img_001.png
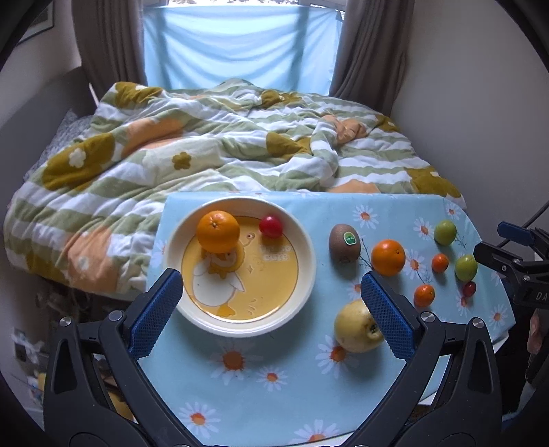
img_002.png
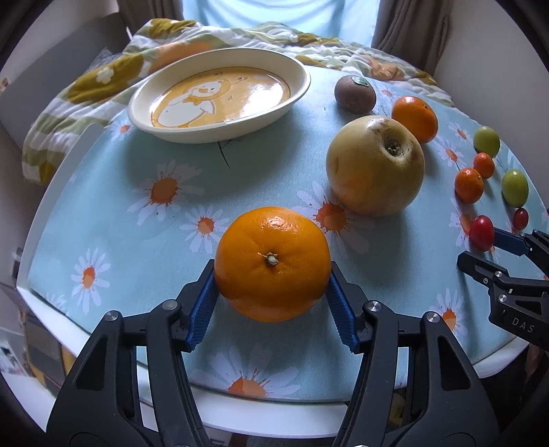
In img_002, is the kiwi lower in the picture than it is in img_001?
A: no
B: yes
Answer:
A
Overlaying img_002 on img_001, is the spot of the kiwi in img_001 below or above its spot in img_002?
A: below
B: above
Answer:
A
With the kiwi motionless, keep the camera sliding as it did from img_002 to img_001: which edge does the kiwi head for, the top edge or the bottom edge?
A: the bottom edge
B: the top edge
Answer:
A
